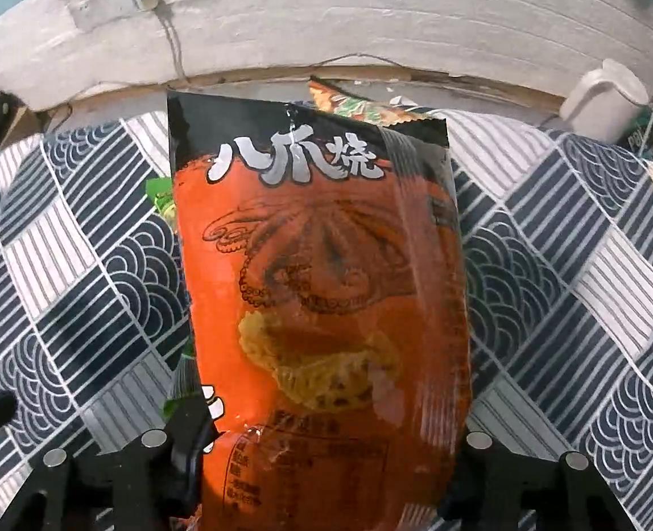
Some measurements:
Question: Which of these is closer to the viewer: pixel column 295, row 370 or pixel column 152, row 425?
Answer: Pixel column 295, row 370 sits closer.

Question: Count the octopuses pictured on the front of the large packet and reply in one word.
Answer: One

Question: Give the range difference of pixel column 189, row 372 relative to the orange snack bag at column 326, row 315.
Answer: I'd say 68 mm.

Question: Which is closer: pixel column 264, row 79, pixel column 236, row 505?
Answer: That would be pixel column 236, row 505.

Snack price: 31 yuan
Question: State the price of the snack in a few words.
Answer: 31 yuan

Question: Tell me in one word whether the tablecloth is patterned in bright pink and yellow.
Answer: No

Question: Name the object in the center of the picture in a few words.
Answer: Snack bag

